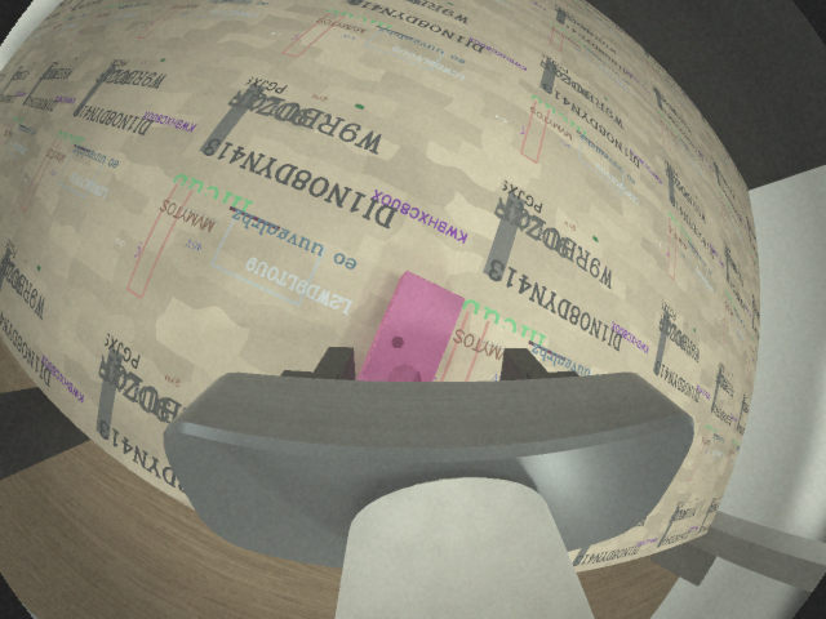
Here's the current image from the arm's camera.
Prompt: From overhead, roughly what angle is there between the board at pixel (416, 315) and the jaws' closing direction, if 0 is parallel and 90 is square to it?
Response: around 68 degrees

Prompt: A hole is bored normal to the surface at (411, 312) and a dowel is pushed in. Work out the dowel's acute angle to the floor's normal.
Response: around 0 degrees

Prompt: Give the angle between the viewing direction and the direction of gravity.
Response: around 14 degrees

